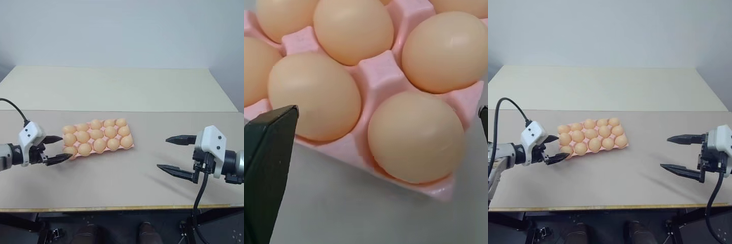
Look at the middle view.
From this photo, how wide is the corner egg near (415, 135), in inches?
Close to 1.5 in.
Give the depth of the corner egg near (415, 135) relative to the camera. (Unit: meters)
Estimated at 0.101 m.
